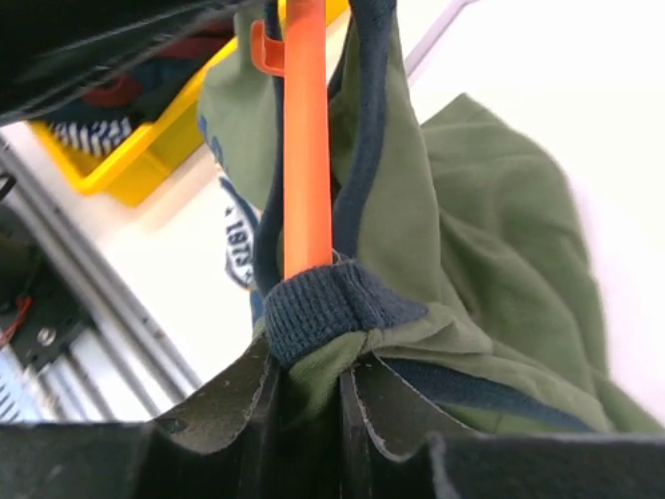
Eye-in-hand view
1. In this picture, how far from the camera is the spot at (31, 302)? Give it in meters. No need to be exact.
0.45
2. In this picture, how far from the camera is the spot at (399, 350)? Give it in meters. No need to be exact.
0.12
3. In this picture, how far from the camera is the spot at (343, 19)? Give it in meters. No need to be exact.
0.48
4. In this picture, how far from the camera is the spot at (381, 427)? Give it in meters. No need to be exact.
0.08
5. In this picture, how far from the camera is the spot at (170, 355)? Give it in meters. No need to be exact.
0.40
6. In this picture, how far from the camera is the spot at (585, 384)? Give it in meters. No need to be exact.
0.26
